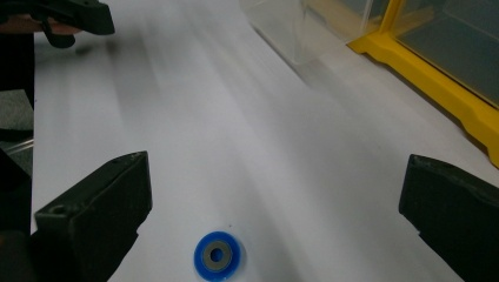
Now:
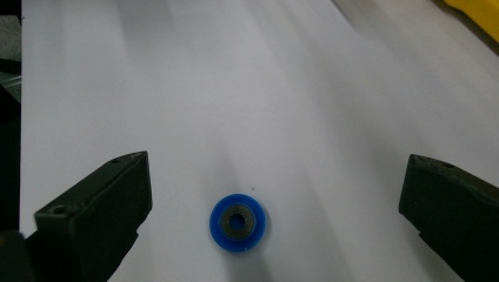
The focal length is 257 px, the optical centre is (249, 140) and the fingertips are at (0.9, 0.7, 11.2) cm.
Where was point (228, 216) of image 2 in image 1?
[209, 251]
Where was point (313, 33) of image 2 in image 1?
[273, 90]
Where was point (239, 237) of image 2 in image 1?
[218, 269]
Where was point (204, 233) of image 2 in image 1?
[189, 267]
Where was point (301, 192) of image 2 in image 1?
[271, 224]
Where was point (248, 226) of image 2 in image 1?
[226, 258]
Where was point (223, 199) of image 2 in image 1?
[204, 236]
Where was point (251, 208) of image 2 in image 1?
[228, 243]
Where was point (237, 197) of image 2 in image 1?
[217, 234]
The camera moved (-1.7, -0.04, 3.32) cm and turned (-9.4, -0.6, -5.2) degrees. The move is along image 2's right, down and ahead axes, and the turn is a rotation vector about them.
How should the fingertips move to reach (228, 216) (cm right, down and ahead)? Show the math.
In image 1: (209, 251)
Lens distortion: small
With the camera's turn undone = (209, 251) rotated by (9.4, 0.6, 5.2) degrees = (206, 200)
Parallax in x = 206 - 228 = -22 px
Pixels from centre = 206 - 249 = -43 px
Depth = (focal length × move right - pixels from centre × move ahead) / parallax = (257 × (-1.7) - (-43) × 3.32) / (-22) = (-436.9 - (-142.76)) / (-22) = -294.14 / (-22) = 13.4 cm
Right of the camera = (x - centre x) × depth / focal length = (228 - 249) × 13.4 / 257 = -1.1 cm
Down from the camera = (y - centre y) × depth / focal length = (216 - 140) × 13.4 / 257 = 4.0 cm
Offset = (right, down, depth) - fingertips = (-1.1, 4.0, 13.4) - (0.9, 0.7, 11.2) = (-2.0, 3.3, 2.2) cm
Between the fingers? no
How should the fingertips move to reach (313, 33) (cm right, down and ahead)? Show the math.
In image 1: (273, 90)
Lens distortion: small
With the camera's turn undone = (273, 90) rotated by (9.4, 0.6, 5.2) degrees = (284, 47)
Parallax in x = 284 - 313 = -29 px
Pixels from centre = 284 - 249 = 35 px
Depth = (focal length × move right - pixels from centre × move ahead) / parallax = (257 × (-1.7) - 35 × 3.32) / (-29) = (-436.9 - 116.2) / (-29) = -553.1 / (-29) = 19.1 cm
Right of the camera ≈ 4.8 cm
Down from the camera ≈ -8.1 cm
Offset = (right, down, depth) - fingertips = (4.8, -8.1, 19.1) - (0.9, 0.7, 11.2) = (3.9, -8.8, 7.9) cm
Between the fingers? no
